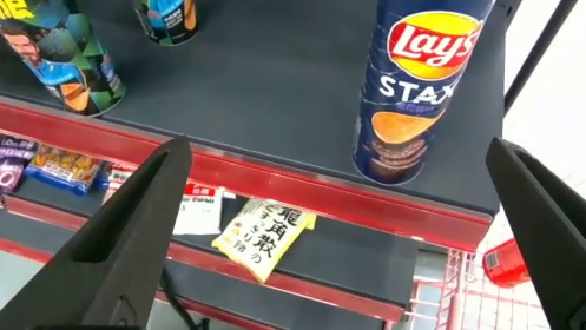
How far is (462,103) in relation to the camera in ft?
1.24

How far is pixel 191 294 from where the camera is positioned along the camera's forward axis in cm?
109.9

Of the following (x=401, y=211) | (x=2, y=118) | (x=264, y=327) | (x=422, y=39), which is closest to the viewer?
(x=422, y=39)

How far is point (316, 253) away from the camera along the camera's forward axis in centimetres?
72.9

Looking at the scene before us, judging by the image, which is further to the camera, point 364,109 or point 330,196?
point 330,196

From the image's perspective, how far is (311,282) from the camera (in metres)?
0.70

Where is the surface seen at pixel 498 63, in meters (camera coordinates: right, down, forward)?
(0.218, -0.108, 0.404)

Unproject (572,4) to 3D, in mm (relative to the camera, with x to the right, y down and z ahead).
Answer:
(446, -257, 600)

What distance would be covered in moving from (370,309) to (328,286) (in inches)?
3.41

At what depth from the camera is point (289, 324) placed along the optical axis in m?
1.04

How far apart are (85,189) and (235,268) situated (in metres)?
0.35

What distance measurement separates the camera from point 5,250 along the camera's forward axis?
1256 mm

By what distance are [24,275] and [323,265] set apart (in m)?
1.04

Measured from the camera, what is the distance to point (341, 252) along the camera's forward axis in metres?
0.73

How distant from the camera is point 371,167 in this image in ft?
1.04

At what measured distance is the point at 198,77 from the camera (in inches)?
16.67

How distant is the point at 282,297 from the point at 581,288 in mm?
1046

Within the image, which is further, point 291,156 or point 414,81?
point 291,156

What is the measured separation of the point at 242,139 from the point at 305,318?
801 mm

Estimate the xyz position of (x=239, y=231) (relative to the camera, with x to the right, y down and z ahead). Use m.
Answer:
(-0.099, 0.126, 0.736)

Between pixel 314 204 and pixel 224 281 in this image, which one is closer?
pixel 314 204

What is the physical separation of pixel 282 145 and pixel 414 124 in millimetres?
144

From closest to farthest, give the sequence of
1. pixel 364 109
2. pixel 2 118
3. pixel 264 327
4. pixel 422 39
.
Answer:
pixel 422 39 < pixel 364 109 < pixel 2 118 < pixel 264 327
